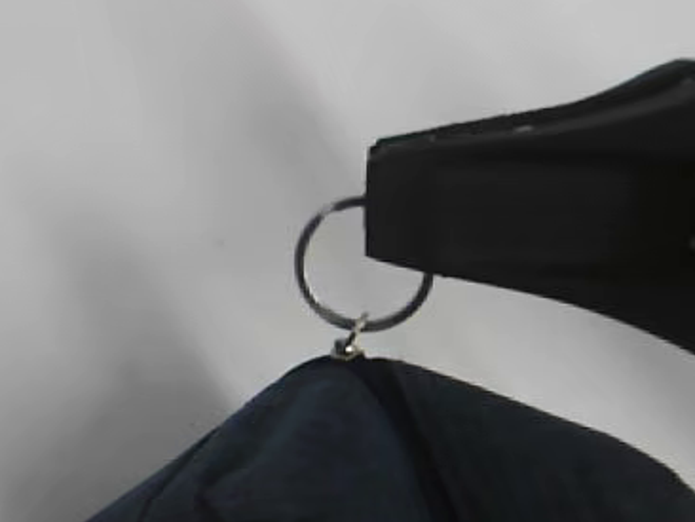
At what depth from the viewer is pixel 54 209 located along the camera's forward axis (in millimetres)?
404

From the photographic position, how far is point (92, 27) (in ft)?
1.44

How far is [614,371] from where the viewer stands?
48.7 cm

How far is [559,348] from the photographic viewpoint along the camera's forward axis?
0.48 meters

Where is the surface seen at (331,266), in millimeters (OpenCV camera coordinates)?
(-8, 3, 456)

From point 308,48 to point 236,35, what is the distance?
0.129 feet

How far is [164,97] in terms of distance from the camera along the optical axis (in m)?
0.45

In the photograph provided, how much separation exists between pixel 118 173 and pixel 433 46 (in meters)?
0.20

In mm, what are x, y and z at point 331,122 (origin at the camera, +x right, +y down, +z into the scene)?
(-8, -71, 482)

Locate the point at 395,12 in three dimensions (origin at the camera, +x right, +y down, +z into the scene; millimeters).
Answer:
(27, -138, 526)

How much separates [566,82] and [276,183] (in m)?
0.20

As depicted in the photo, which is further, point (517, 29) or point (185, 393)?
point (517, 29)

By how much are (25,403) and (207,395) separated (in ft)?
0.26

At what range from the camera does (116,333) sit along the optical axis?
0.40m

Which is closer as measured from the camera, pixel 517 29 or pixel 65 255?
pixel 65 255

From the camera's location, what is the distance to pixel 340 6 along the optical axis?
51.2 cm

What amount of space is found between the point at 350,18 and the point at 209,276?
0.17 meters

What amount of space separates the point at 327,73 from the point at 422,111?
2.23 inches

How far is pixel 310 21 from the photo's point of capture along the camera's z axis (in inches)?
19.65

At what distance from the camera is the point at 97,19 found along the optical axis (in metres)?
0.44
